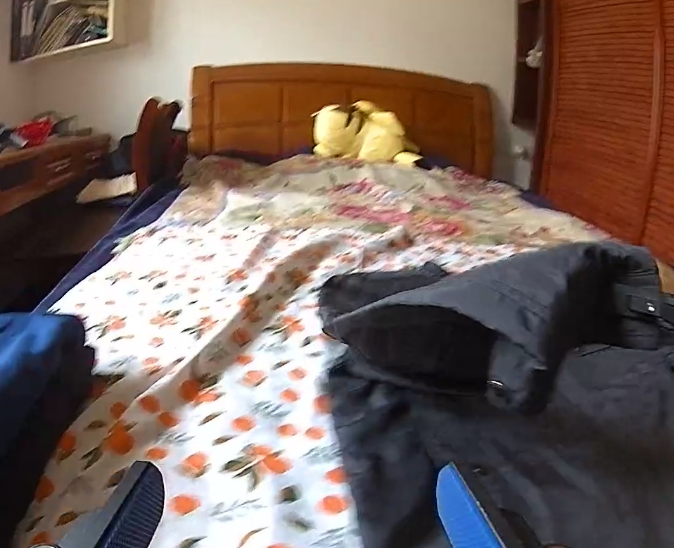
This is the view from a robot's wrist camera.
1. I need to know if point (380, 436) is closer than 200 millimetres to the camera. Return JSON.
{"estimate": false}
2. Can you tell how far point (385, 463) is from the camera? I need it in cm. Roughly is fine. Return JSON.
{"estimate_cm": 30}
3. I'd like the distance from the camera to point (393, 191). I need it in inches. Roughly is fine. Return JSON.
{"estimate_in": 57}
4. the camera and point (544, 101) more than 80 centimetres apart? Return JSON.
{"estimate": true}
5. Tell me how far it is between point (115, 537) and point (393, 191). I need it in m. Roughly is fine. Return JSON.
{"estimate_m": 1.44}
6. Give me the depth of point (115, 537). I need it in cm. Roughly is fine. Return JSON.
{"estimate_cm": 7}
